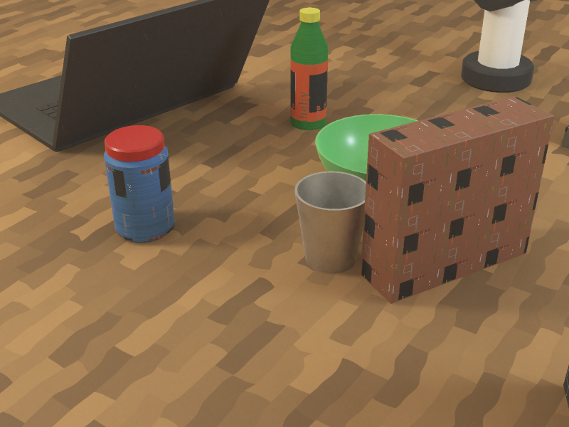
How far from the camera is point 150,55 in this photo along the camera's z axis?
107.9 cm

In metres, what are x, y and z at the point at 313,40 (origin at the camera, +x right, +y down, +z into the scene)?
(0.043, -0.255, 1.099)

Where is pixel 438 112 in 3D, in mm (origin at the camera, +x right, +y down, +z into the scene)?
(252, -165, 1221)

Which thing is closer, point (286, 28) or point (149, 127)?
point (149, 127)

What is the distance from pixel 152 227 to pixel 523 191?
0.43 metres

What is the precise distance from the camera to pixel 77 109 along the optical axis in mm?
1064

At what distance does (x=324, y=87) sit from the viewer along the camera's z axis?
114.4 centimetres

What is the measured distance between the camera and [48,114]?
1.20 meters

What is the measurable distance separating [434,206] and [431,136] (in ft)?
0.23

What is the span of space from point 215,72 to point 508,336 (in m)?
0.69

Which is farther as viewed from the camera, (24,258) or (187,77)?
(187,77)

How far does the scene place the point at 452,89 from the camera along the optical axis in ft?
4.27

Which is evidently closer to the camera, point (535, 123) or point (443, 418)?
point (443, 418)

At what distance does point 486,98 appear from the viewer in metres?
1.27

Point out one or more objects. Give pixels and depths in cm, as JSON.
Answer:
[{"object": "bottle", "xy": [309, 73], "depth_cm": 111.9}, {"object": "laptop", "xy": [136, 70], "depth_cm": 108.6}]

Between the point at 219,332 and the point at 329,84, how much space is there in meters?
0.67

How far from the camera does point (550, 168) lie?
1062 millimetres

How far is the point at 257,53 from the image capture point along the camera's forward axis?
1459 mm
